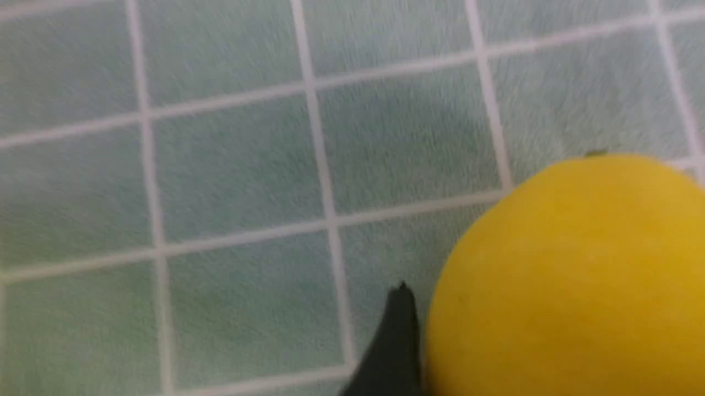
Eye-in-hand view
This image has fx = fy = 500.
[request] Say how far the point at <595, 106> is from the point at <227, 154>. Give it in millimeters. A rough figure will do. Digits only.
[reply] 103
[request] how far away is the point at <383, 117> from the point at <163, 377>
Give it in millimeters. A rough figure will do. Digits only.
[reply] 94
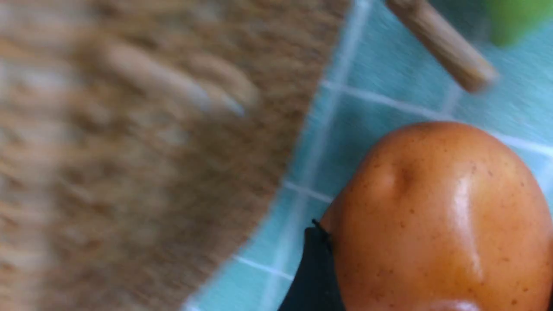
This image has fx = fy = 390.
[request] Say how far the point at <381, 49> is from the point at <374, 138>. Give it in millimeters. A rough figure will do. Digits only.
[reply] 30
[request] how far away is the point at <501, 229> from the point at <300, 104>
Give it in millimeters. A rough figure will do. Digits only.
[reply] 65
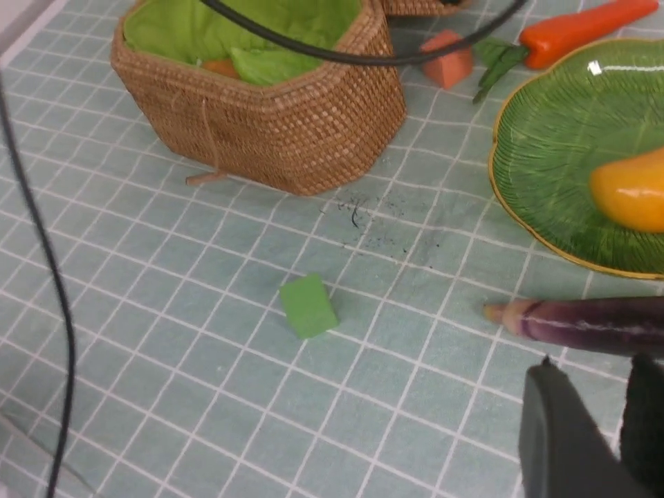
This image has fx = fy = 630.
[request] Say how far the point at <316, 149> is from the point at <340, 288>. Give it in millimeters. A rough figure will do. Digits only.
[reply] 123
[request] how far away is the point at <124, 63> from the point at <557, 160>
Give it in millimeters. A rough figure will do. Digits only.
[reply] 406
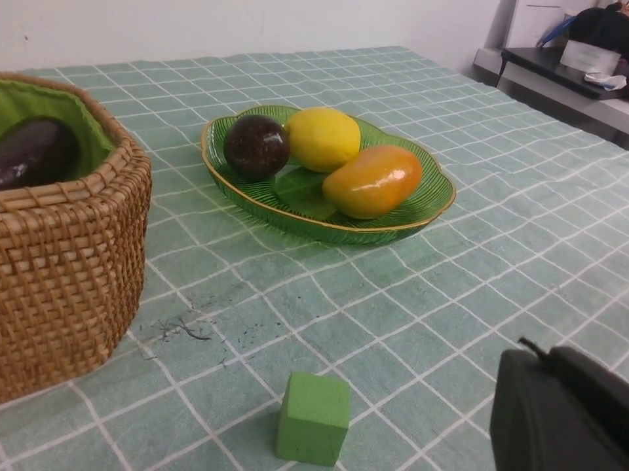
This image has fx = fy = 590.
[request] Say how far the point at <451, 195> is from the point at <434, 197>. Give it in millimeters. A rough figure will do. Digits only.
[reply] 17
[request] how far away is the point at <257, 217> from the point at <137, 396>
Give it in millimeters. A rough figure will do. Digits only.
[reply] 209
